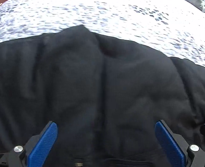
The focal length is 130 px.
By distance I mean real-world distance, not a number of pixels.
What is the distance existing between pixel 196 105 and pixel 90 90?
169mm

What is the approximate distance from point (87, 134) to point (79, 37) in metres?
0.151

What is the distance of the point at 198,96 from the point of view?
17.3 centimetres

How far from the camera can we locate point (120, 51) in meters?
0.209

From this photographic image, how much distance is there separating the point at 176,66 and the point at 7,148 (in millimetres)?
290

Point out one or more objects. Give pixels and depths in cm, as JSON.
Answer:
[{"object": "quilted bed", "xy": [106, 11], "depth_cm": 36.7}]

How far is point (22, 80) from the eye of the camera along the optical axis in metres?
0.152

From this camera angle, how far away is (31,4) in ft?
1.219

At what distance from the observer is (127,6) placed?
1.410 ft

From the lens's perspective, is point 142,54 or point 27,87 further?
point 142,54

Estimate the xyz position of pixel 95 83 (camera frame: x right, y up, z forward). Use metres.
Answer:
(-0.009, 0.000, 0.172)

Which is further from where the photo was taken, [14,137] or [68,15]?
[68,15]

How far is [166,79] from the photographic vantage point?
0.585ft

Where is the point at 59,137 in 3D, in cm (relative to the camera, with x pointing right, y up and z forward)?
(-5.1, -6.3, 13.4)

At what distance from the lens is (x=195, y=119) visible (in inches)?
6.18

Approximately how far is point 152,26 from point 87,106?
33.2 centimetres

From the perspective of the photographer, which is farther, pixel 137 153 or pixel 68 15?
pixel 68 15

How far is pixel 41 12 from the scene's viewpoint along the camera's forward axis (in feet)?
1.080
